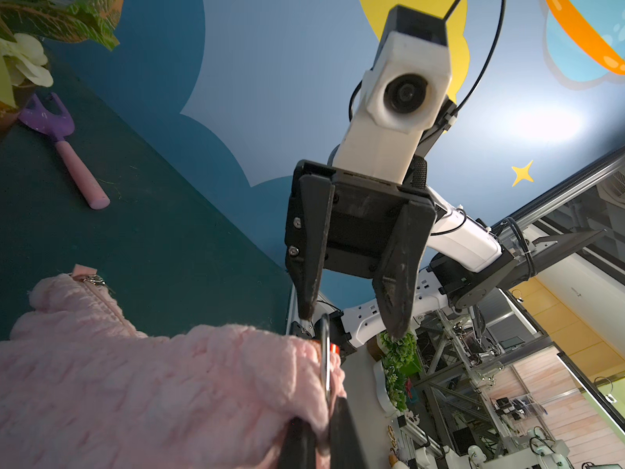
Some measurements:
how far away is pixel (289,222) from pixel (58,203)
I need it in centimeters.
36.3cm
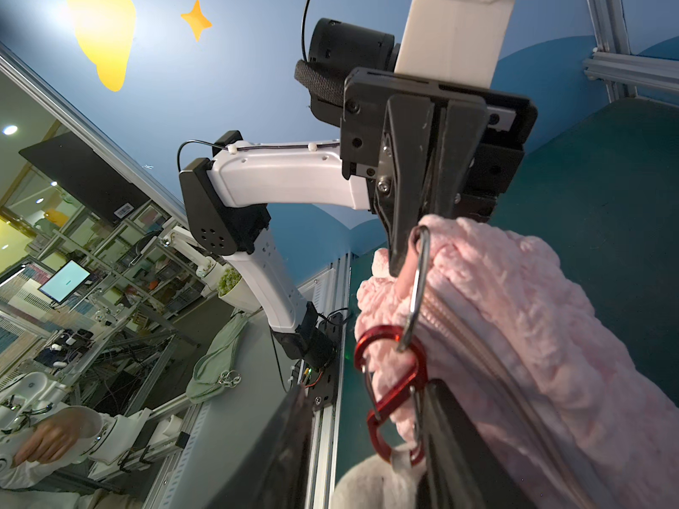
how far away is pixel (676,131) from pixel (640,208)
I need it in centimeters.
17.1cm
